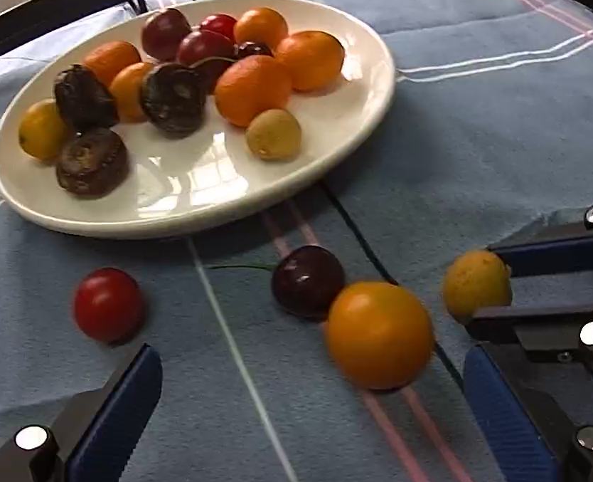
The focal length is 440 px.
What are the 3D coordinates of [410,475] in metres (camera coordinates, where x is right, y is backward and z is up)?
(0.039, -0.133, -0.081)

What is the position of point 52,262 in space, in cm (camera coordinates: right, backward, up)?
(-12.4, -19.8, -1.1)

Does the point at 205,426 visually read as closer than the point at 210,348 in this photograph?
Yes

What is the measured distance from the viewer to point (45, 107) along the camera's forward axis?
0.223 meters

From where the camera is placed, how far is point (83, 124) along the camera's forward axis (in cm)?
22.5

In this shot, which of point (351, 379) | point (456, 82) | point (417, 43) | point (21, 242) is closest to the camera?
point (351, 379)

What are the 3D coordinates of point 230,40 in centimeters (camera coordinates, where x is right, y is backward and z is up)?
(-4.5, -26.8, 13.3)

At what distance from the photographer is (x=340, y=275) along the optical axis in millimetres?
169

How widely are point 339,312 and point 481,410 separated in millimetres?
59

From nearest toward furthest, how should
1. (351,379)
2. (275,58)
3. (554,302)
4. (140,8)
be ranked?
(351,379)
(554,302)
(275,58)
(140,8)

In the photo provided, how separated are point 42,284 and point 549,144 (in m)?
0.297

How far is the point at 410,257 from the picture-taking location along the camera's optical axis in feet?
0.629

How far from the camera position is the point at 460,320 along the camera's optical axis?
15.5 cm

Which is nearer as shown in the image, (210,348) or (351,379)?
(351,379)

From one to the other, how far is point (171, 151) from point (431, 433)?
0.645 feet

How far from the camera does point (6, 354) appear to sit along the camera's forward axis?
0.545 feet

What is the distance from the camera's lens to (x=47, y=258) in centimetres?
19.9

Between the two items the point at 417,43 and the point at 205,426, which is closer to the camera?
the point at 205,426

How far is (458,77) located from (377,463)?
26.1cm

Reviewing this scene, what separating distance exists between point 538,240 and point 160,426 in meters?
0.158

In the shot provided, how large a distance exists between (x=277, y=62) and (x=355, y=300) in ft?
0.502

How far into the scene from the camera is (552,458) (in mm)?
64

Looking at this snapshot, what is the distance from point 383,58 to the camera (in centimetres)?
23.9
